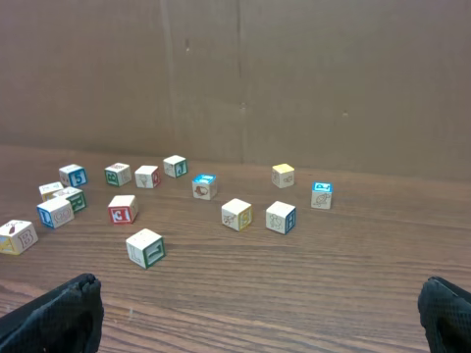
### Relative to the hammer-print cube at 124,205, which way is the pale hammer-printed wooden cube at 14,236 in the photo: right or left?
left

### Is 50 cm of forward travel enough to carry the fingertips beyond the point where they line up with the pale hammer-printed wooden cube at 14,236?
yes

